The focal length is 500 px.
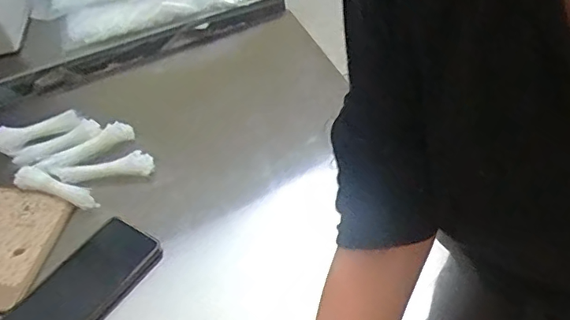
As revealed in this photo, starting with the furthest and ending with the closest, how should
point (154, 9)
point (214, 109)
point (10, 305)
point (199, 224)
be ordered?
point (154, 9), point (214, 109), point (199, 224), point (10, 305)

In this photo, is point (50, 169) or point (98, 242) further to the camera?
point (50, 169)

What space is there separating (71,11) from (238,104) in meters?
0.326

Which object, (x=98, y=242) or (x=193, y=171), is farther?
(x=193, y=171)

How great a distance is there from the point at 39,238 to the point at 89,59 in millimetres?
327

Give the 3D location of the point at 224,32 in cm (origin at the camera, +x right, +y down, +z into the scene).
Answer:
(-9.6, -21.2, 90.3)

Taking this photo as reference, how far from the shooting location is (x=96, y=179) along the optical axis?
67.6cm

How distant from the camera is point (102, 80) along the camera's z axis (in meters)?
0.857

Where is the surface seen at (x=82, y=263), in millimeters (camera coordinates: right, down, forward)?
(-222, 119, 604)

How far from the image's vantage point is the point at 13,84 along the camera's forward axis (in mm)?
851

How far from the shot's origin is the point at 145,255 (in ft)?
1.988

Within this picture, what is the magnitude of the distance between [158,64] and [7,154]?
0.258 m

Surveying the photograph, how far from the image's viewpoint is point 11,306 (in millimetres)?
594

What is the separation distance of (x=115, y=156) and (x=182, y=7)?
300 millimetres

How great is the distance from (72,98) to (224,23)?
267mm

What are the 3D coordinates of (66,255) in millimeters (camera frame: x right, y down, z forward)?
(-244, 113, 619)

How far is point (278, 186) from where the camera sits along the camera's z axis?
2.352 ft

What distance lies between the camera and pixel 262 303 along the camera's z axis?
70.9 centimetres

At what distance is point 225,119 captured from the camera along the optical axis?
75.8cm

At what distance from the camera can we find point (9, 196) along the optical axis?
69.0 cm

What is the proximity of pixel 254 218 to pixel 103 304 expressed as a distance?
0.219 meters

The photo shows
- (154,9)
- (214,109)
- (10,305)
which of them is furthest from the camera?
(154,9)
